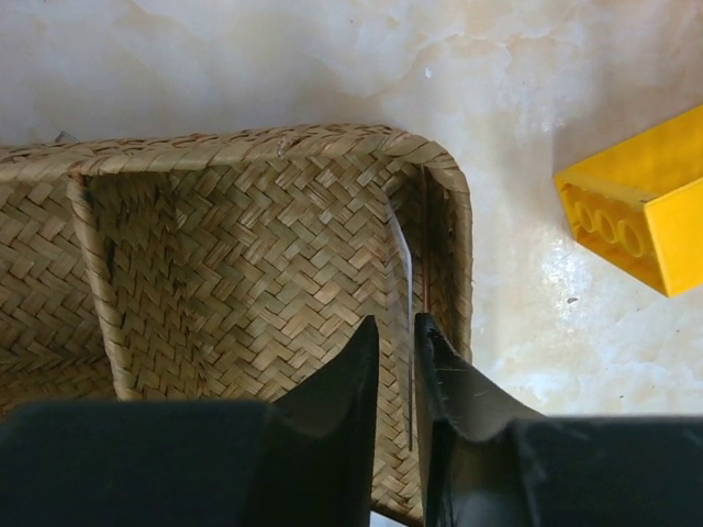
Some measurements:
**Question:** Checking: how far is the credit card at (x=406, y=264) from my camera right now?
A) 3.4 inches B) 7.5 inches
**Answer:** B)

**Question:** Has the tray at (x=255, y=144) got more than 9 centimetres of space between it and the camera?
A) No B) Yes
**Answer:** B)

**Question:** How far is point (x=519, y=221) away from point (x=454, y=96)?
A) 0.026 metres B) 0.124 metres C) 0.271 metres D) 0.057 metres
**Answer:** D)

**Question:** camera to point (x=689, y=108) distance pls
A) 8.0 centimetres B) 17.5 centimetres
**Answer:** B)

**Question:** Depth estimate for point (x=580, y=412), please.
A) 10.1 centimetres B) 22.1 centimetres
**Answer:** B)

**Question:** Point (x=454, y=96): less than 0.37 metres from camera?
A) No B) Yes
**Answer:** B)

